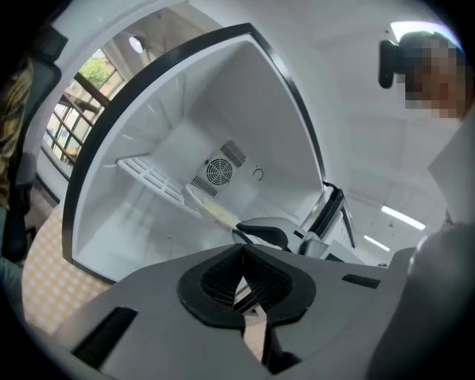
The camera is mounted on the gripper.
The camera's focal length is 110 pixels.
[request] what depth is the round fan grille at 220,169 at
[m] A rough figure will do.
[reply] 0.33m
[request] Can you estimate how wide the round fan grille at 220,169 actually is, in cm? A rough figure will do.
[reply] 8cm
